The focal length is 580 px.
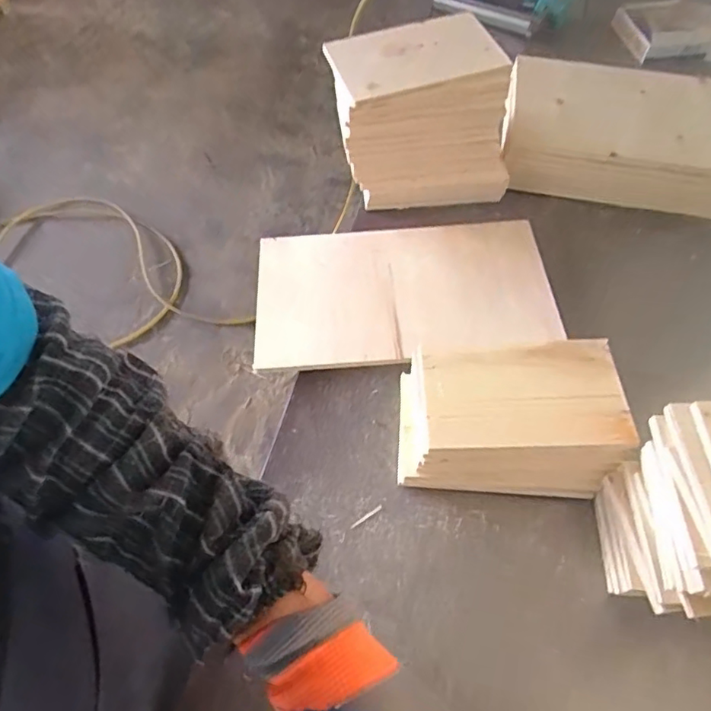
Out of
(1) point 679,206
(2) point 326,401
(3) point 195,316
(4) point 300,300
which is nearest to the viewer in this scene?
(2) point 326,401

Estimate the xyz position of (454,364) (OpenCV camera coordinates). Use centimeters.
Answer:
(9.5, 0.8, 55.5)

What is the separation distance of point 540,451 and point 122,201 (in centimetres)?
174.1

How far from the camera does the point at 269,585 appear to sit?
11.95 inches

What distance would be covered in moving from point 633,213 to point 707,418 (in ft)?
1.552

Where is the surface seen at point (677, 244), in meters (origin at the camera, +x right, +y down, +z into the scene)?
(0.431, -0.148, 0.770)

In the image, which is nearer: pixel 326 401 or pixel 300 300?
pixel 326 401

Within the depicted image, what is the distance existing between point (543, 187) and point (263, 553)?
0.659m

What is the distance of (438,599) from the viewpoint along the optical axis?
19.84 inches

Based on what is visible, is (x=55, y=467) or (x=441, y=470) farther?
(x=441, y=470)

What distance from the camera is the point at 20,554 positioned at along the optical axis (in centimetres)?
35.6

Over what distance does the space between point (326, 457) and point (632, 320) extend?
0.448 meters

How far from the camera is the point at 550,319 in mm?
663

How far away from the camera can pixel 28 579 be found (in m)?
0.356

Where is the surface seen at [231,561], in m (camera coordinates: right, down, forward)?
(-0.063, 0.104, 0.290)

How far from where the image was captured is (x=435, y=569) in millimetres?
515

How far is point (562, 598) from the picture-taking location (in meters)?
0.514

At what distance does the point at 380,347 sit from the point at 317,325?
0.078 meters

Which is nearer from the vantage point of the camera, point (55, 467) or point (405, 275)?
point (55, 467)

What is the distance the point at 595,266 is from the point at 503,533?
0.416 meters

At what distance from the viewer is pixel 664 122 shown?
756 mm

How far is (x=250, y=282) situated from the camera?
165.6 cm

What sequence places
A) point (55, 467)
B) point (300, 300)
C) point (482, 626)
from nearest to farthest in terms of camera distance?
1. point (55, 467)
2. point (482, 626)
3. point (300, 300)
